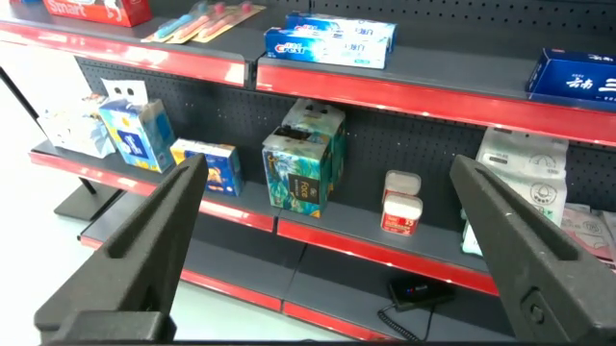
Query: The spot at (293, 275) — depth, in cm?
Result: 101.6 centimeters
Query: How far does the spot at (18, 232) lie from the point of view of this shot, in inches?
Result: 47.8 inches
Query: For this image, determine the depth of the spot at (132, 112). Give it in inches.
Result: 29.5 inches
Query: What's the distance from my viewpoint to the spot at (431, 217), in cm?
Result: 76.8 centimeters
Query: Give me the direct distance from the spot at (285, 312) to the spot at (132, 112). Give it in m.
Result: 0.703 meters
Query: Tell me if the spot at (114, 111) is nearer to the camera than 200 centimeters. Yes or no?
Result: yes
